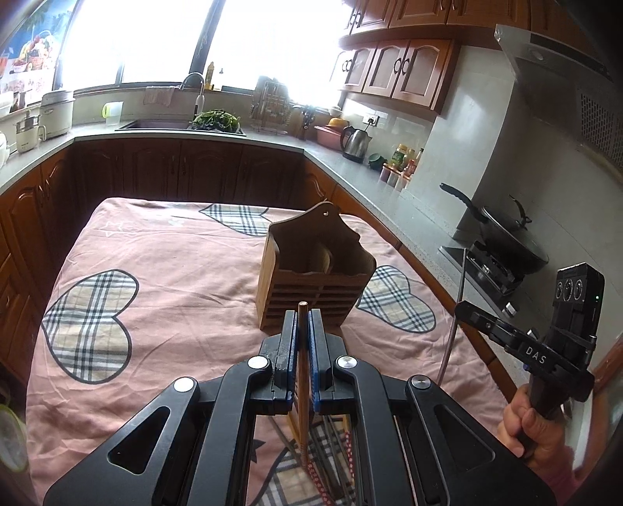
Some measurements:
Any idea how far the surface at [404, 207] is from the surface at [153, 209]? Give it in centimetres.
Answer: About 91.2 cm.
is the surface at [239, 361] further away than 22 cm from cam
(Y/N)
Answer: Y.
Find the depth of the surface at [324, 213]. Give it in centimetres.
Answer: About 33.2 cm.
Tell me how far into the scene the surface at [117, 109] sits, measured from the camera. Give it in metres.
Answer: About 1.030 m.
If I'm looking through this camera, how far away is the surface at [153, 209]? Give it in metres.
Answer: About 0.515 m.
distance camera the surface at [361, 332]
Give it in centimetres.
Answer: About 39.7 cm.
